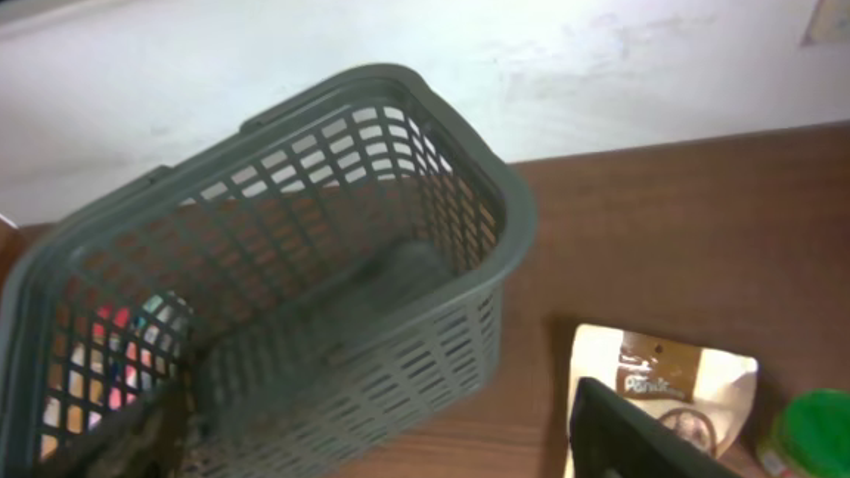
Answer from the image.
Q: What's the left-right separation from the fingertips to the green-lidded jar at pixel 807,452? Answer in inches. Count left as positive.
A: -12.5
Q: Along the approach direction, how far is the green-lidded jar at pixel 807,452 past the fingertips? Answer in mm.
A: 185
